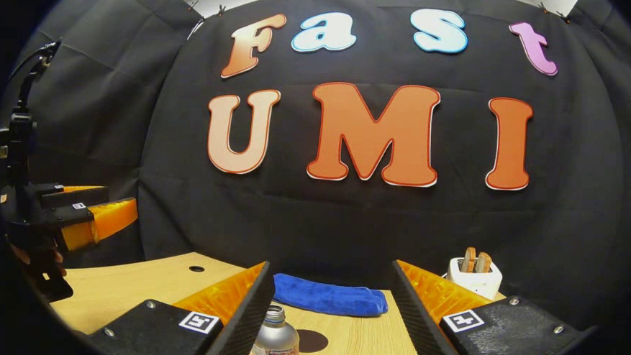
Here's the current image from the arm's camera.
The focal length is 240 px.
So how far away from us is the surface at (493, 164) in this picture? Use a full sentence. Relative to the camera, the surface at (493, 164) sits at a depth of 0.412m.
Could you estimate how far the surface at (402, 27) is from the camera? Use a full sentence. The z-distance from the camera to the surface at (402, 27) is 0.522m.
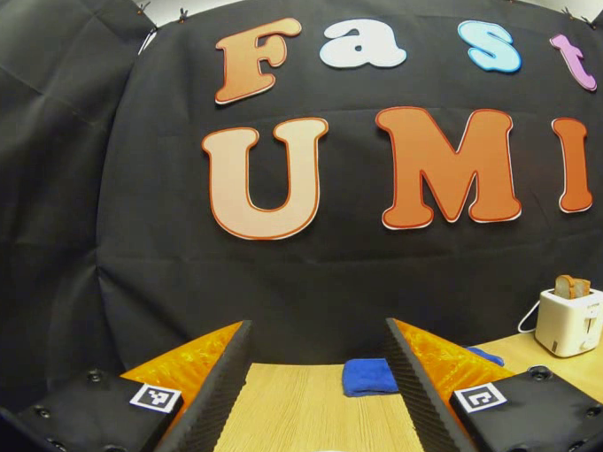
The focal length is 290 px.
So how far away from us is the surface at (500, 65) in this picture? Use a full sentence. Relative to the camera, the surface at (500, 65) sits at a depth of 0.514m.
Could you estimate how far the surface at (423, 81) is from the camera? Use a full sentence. The z-distance from the camera to the surface at (423, 81) is 0.577m.
